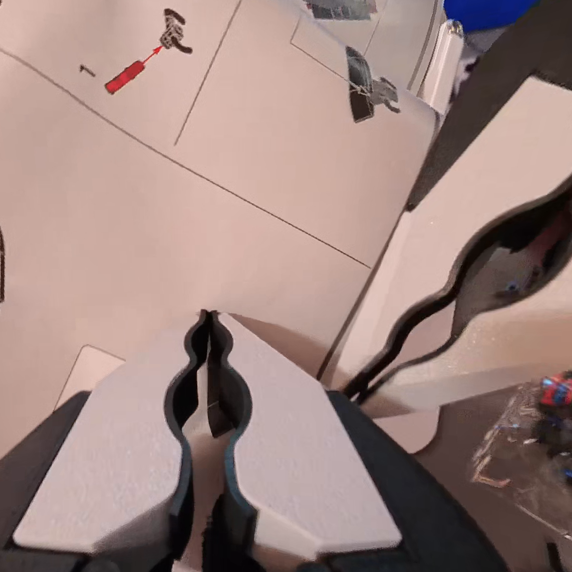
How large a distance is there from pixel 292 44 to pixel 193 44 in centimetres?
4.1

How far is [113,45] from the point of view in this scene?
0.143 metres

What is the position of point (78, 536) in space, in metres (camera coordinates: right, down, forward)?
(-0.033, 0.040, 0.052)

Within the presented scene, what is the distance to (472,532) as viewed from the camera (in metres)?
0.066

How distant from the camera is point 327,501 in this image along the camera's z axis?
0.066 metres

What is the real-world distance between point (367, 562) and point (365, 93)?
0.174 m

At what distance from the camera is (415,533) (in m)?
0.063

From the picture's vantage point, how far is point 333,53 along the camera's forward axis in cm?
18.7

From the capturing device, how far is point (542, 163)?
0.398 feet

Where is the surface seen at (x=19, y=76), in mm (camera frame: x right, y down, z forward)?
(-84, -62, 123)

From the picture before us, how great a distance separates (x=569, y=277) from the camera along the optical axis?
0.114 m

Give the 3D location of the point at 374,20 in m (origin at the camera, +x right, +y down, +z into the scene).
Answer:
(0.041, -0.140, 0.268)

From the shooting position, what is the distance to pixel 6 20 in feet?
0.413

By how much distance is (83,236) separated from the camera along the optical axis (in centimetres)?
12.3
